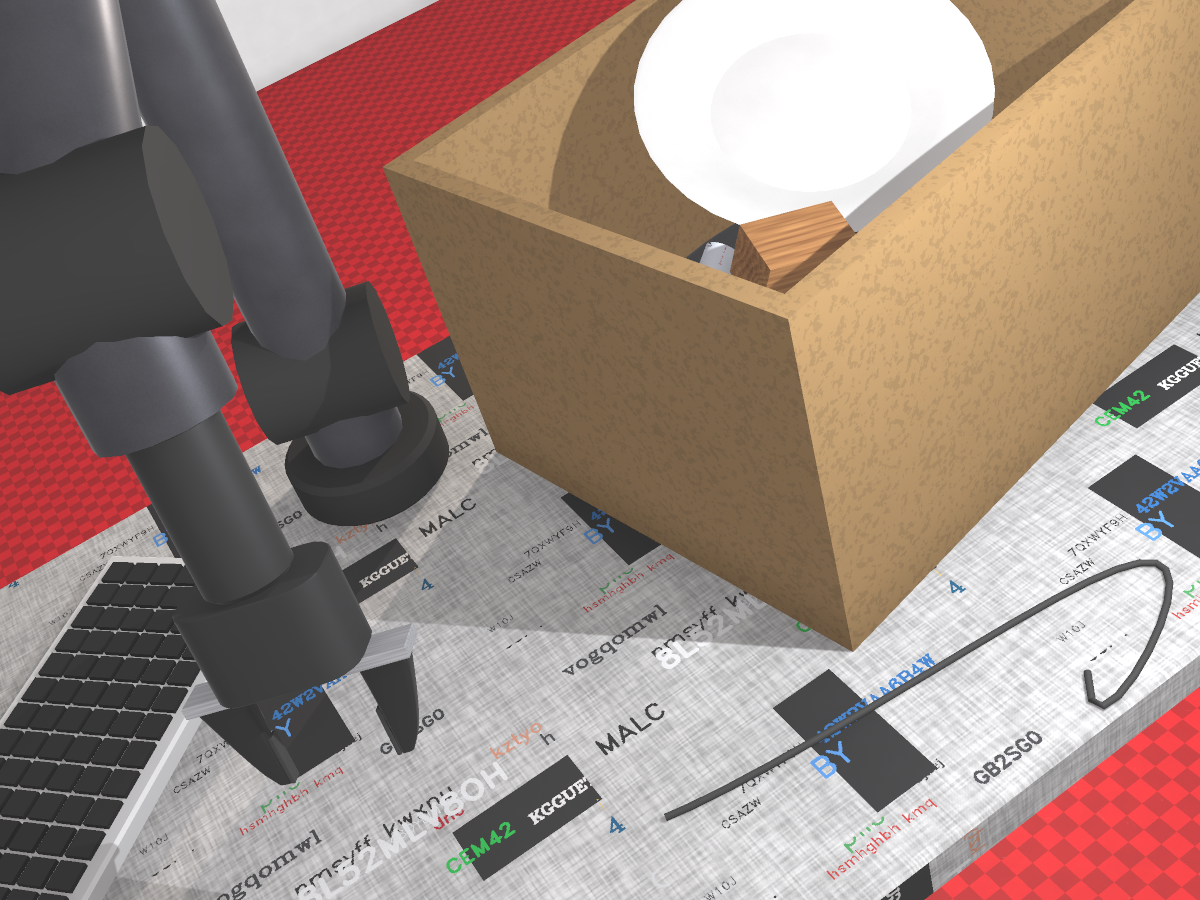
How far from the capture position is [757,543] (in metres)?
0.714

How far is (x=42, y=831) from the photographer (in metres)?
0.734

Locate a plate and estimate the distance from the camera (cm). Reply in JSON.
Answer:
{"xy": [809, 101], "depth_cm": 77.8}

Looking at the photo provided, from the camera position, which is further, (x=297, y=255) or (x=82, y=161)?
(x=297, y=255)

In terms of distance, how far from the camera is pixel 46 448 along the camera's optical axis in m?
2.743

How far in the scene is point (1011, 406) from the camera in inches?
28.88

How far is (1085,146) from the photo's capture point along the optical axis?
689mm

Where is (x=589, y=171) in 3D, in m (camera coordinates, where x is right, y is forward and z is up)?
(-0.007, 0.856, 0.176)

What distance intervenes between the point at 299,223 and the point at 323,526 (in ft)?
0.697

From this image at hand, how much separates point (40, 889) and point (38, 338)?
0.354 metres

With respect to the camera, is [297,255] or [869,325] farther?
[297,255]

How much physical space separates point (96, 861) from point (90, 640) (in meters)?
0.168

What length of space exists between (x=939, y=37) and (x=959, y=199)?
0.191m

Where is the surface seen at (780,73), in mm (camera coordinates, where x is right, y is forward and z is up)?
(105, 789, 219)

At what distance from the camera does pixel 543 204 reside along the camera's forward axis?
0.840 m

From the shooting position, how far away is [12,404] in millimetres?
2903

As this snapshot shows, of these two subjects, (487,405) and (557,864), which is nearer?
(557,864)

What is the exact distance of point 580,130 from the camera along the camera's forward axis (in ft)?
2.753
